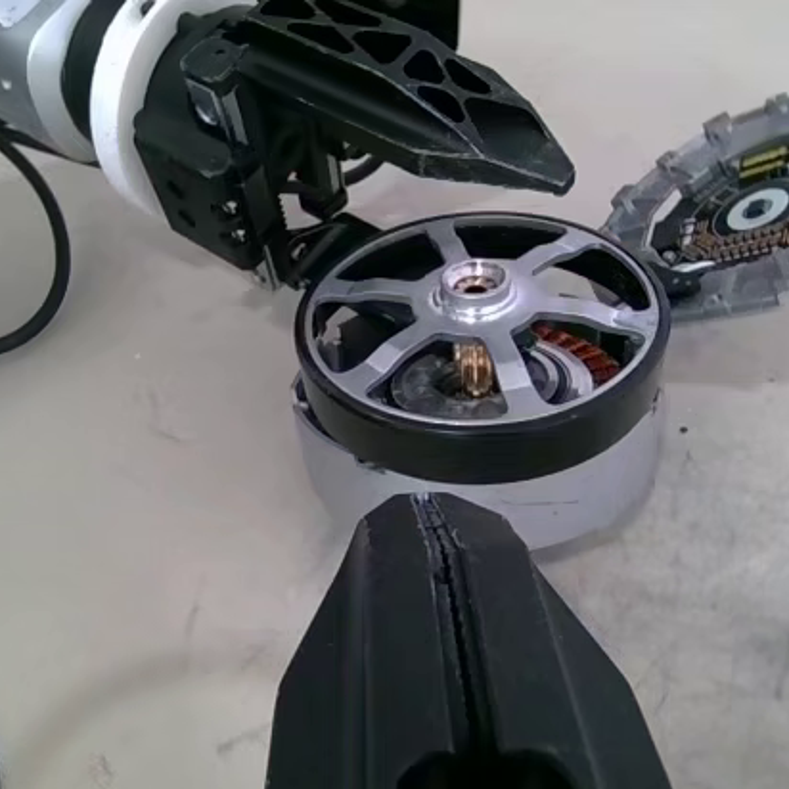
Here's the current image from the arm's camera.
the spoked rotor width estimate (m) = 0.081
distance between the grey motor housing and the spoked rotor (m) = 0.036
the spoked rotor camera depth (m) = 0.167
